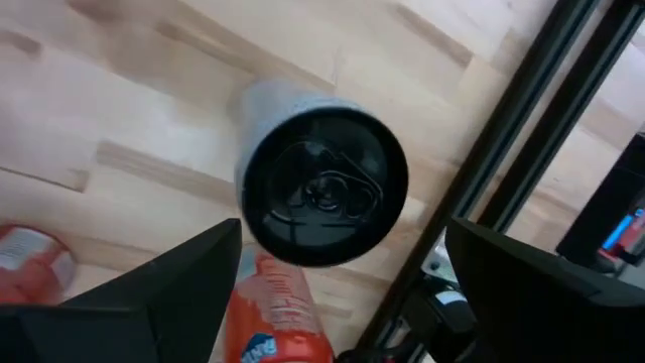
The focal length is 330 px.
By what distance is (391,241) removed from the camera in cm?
31.5

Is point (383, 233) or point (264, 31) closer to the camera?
point (383, 233)

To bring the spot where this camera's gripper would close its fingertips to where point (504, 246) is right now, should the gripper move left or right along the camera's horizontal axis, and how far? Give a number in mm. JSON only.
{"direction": "right", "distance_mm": 36}

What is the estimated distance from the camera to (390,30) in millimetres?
245

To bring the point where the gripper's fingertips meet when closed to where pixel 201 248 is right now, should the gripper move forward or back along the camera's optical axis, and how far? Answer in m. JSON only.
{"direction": "back", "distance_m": 0.029}

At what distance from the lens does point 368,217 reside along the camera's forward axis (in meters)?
0.112

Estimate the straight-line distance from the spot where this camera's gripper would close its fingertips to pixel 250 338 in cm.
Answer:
11.5

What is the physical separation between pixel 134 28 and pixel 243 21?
0.222ft

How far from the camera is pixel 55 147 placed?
0.215m

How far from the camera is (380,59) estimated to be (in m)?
0.251

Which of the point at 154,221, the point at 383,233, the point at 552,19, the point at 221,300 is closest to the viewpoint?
the point at 221,300

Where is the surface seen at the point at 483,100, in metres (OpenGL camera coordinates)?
(0.143, 0.069, -0.286)

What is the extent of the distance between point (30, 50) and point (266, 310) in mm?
211

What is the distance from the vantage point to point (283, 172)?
0.101m

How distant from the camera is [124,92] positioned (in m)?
0.214

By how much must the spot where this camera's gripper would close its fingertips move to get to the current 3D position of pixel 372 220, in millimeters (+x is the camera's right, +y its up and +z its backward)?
(7, 4, -4)

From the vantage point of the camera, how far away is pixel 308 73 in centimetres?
24.1

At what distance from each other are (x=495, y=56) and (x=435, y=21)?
2.59 inches

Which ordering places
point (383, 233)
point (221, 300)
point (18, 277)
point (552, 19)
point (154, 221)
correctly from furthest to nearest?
point (552, 19) > point (154, 221) > point (18, 277) > point (383, 233) > point (221, 300)

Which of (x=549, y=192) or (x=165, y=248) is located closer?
(x=165, y=248)

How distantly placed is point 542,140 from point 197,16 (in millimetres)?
306

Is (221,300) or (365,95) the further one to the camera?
(365,95)

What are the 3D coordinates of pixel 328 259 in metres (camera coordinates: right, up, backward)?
(0.003, -0.028, -0.111)

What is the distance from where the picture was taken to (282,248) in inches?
4.17

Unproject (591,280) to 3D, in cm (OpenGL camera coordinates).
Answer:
(5.4, -2.0, -6.4)

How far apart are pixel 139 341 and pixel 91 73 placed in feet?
0.693

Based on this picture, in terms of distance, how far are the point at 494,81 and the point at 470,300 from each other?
0.248 meters
